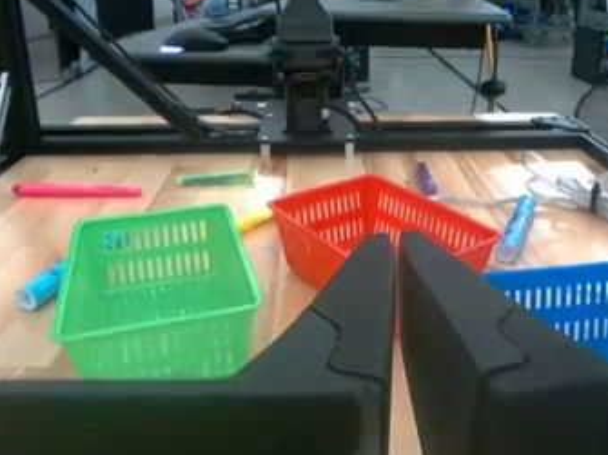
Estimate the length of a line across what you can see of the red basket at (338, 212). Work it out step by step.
Actual size ~ 14.5 cm
Edge pixels: (282, 239), (469, 218)
Size in the image = sqrt((469 - 282)**2 + (239 - 218)**2) = 188 px
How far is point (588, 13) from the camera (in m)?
5.291
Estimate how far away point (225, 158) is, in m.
0.742
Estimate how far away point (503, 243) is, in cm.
50.1
